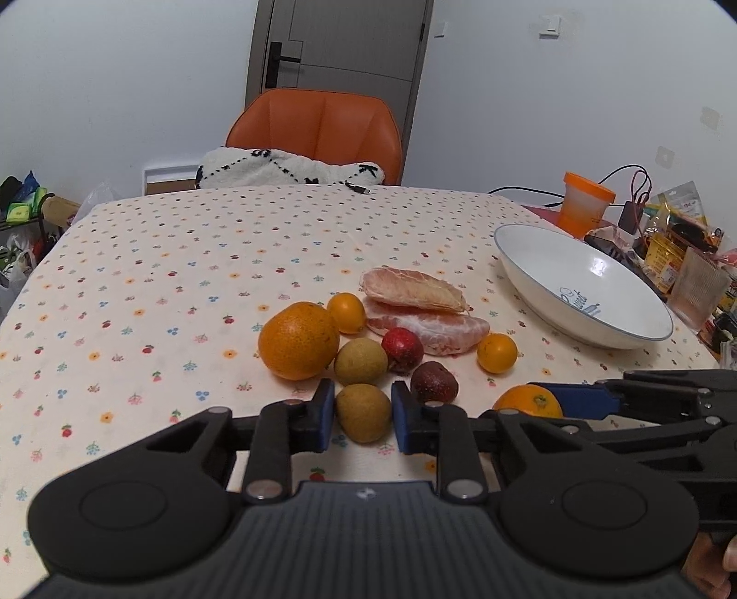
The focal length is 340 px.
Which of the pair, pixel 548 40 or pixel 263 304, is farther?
pixel 548 40

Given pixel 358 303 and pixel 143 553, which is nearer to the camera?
pixel 143 553

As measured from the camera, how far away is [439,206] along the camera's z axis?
1.611 feet

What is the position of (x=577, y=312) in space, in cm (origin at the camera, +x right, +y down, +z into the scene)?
(15.1, 0.4, 21.2)

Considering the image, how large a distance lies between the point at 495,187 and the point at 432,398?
129.3 cm

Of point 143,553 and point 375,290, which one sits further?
point 375,290

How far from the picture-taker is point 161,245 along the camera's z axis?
0.278 metres

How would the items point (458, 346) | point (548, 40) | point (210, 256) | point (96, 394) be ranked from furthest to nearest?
point (548, 40) → point (210, 256) → point (458, 346) → point (96, 394)

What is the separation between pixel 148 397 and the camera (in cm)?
14.8

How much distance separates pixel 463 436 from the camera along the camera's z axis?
0.084m

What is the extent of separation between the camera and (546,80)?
887 millimetres

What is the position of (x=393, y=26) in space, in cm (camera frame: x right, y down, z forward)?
(14.0, -144.8, 131.9)

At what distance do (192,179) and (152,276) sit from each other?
1.381m

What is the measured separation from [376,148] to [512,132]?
642mm

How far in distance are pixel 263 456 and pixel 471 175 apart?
59.41 inches

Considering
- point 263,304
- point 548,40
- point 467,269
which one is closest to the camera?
point 263,304

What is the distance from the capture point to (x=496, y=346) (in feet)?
0.642

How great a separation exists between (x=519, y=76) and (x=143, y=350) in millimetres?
1414

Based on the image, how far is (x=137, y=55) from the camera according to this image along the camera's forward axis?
95.2cm

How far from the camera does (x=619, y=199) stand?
2.530 feet

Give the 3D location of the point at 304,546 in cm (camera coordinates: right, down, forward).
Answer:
(-1.0, 3.8, 4.4)

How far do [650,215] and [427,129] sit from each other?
4.179 ft

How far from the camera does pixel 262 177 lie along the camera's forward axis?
758mm
